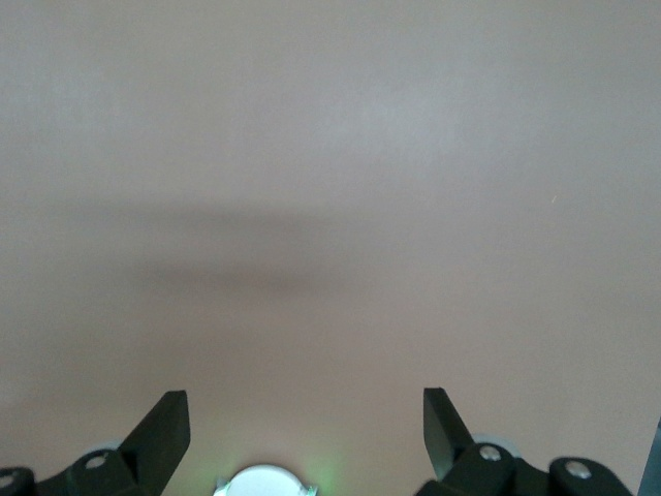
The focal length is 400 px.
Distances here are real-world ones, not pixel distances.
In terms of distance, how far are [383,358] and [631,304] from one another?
411 millimetres

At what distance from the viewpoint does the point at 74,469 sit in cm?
10.2

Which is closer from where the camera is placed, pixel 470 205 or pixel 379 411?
pixel 470 205

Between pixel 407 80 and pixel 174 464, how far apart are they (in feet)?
1.837

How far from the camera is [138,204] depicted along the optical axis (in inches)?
23.99

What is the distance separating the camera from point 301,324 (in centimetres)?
65.2

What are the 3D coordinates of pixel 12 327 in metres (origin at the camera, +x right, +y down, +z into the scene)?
(-0.529, 0.128, 0.654)

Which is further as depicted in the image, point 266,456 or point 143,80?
point 266,456

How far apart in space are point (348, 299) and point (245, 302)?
166 mm

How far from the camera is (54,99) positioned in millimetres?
576

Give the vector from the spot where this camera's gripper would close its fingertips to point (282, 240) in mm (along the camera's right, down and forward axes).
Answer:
(-68, -74, 458)

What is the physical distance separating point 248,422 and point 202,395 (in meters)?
0.092

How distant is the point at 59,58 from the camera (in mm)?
564

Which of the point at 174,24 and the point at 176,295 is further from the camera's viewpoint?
the point at 176,295

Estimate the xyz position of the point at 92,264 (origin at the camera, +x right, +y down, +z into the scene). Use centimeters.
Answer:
(-38.3, 2.3, 63.1)

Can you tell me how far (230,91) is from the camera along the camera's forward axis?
1.880ft

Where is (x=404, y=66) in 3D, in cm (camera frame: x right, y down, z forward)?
(10.1, -26.0, 56.5)

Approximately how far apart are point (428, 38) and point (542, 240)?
1.139ft

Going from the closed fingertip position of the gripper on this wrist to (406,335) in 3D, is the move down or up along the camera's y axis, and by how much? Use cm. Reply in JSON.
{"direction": "down", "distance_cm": 8.1}

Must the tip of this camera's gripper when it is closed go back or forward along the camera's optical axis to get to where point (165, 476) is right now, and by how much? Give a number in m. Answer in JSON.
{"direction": "back", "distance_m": 0.036}

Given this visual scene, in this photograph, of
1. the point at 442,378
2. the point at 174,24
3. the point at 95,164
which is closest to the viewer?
the point at 174,24

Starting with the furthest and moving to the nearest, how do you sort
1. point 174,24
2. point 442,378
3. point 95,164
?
point 442,378, point 95,164, point 174,24

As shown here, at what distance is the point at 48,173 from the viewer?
1.965 ft

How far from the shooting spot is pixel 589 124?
580 mm

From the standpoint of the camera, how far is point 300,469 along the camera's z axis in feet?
2.344

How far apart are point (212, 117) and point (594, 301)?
663mm

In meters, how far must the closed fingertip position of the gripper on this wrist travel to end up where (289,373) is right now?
0.533
